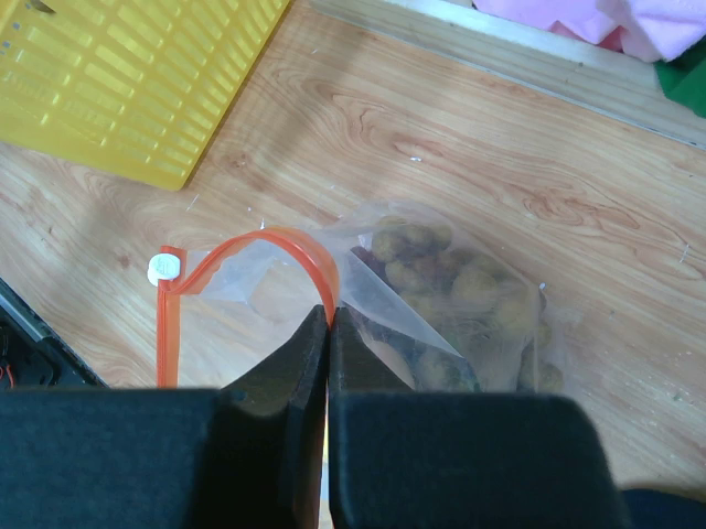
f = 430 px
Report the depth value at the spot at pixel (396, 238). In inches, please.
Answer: Approximately 14.8 inches.
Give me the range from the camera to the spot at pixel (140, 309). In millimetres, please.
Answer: Somewhere near 449 millimetres.
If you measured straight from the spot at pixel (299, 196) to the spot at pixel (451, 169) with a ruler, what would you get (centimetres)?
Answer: Roughly 14.4 centimetres in a straight line.
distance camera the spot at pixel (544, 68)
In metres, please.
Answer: About 0.325 metres.
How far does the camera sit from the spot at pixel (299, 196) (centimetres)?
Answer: 41.2 centimetres.
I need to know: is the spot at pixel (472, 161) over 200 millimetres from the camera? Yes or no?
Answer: yes
